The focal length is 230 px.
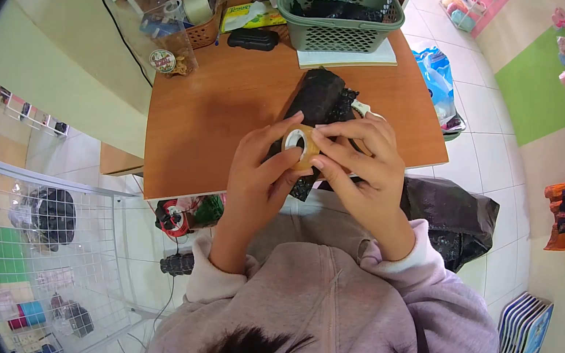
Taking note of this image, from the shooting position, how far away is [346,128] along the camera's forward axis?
0.204 m

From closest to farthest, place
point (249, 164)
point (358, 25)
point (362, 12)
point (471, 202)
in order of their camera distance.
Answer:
point (249, 164), point (358, 25), point (362, 12), point (471, 202)

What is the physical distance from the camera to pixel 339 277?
0.893 feet

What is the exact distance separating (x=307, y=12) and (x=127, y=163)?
30.03 inches

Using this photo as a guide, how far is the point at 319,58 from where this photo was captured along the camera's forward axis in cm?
40.0

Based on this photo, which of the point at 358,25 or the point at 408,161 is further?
the point at 408,161

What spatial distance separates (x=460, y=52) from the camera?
118.1 centimetres

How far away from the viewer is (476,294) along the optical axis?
0.575 feet

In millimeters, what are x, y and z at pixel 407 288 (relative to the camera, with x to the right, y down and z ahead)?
(186, 173, 271)

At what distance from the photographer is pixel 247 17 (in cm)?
40.9

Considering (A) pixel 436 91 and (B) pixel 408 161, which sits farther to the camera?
(A) pixel 436 91

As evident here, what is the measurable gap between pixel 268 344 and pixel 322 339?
0.059 metres

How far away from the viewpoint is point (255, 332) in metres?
0.197

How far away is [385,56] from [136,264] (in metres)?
1.468

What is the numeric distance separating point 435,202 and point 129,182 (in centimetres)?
161.7

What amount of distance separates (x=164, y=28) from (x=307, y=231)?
0.557 m

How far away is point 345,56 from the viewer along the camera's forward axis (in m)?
0.395

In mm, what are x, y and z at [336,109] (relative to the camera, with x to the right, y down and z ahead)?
(91, -115, 366)

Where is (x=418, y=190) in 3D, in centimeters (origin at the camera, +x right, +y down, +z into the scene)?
(58.9, 6.2, 84.9)

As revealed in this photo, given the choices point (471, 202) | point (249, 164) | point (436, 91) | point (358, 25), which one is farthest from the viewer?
point (471, 202)

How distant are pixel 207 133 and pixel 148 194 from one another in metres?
0.166

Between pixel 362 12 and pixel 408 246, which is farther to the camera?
pixel 362 12

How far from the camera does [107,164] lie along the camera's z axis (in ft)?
2.259
